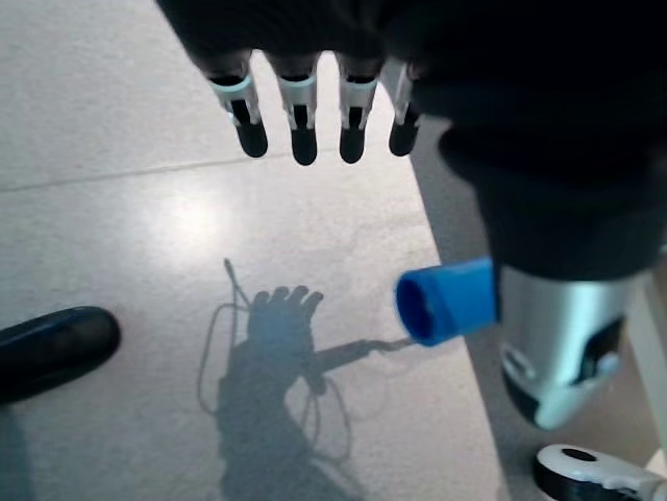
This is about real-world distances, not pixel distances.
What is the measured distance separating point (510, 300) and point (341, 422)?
15.01 inches

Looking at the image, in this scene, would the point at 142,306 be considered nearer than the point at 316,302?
Yes

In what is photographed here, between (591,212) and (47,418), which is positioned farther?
(47,418)

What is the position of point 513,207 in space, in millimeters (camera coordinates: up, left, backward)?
(12, -36, -67)

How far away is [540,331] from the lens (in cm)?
9.6

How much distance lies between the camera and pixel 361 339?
0.45 meters

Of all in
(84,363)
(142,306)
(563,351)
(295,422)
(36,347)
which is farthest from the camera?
(295,422)

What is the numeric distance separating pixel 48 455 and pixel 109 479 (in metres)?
0.06

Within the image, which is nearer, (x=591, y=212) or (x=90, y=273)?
(x=591, y=212)

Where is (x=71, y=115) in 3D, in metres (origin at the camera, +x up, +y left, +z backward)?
(0.173, 0.307, -0.374)

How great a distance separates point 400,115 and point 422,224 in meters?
0.37

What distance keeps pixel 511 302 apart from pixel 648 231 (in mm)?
35

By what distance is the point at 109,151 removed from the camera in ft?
1.25

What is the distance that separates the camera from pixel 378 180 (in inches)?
19.76

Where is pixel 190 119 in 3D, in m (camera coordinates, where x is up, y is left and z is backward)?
(0.188, 0.191, -0.421)

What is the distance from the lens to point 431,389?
473mm

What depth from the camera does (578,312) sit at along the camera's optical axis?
0.08 metres

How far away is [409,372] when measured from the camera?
18.31 inches

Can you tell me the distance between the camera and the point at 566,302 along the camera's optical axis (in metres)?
0.08

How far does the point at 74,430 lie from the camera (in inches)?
12.96

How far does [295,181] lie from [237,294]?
175 millimetres

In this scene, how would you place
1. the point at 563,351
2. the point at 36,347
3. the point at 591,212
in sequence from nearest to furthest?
the point at 591,212
the point at 563,351
the point at 36,347

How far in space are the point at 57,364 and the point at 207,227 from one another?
203 mm
